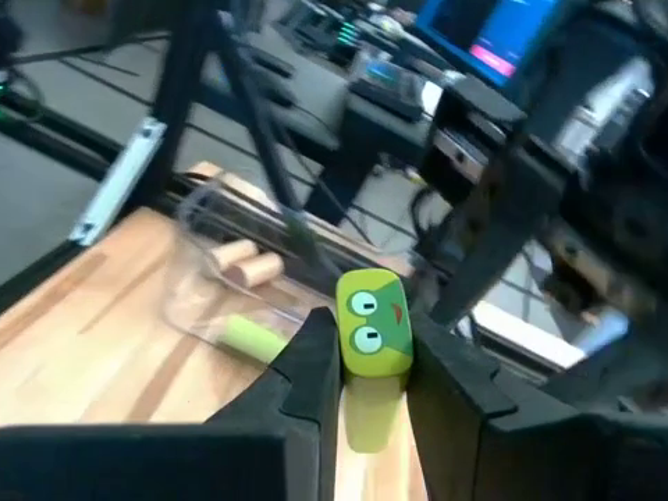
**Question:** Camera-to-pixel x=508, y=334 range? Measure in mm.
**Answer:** 648

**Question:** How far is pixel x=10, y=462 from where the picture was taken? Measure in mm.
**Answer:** 36

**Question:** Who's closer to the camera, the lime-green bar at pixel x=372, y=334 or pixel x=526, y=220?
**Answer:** lime-green bar at pixel x=372, y=334

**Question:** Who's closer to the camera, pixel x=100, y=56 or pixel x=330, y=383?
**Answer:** pixel x=330, y=383

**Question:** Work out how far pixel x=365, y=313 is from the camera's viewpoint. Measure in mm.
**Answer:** 97

